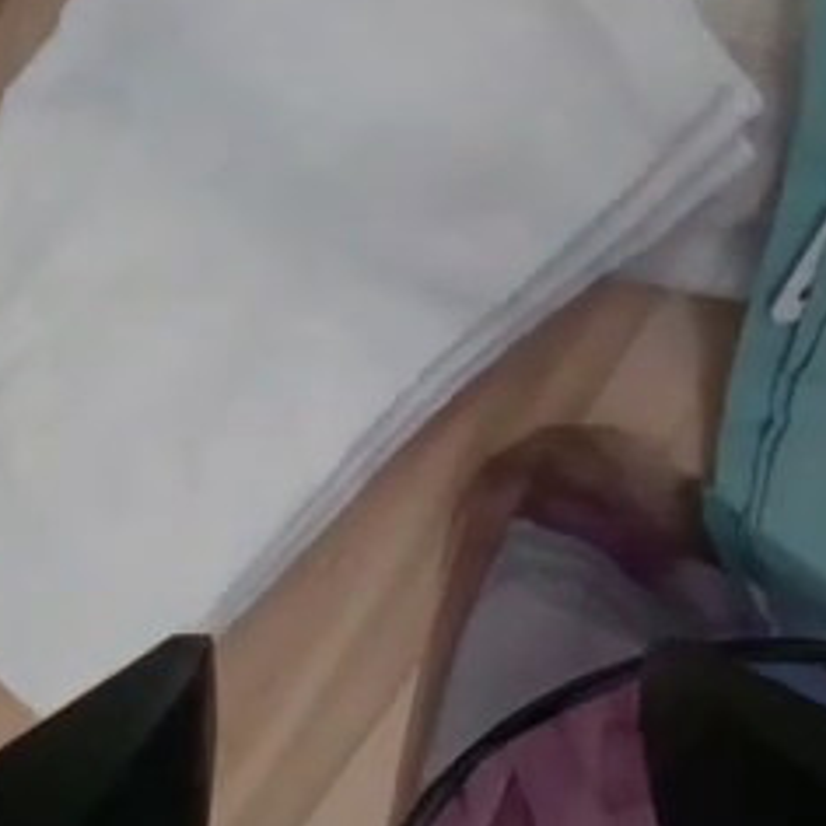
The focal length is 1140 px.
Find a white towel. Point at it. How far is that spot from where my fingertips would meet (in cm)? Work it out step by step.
Where the fingertips would meet: pixel (452, 703), depth ≈ 11.0 cm
White towel: pixel (383, 96), depth ≈ 22.4 cm
Ahead = object depth − fingertip depth = 22.4 − 11.0 = 11.4 cm
Right of the fingertips ≈ -0.3 cm
Down from the fingertips ≈ -10.0 cm
Total distance = √(ahead² + right² + down²) = √(11.4² + (-0.3)² + (-10.0)²) = 15.2 cm
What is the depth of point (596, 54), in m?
0.20
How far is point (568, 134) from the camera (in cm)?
20.7
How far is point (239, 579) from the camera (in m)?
0.28
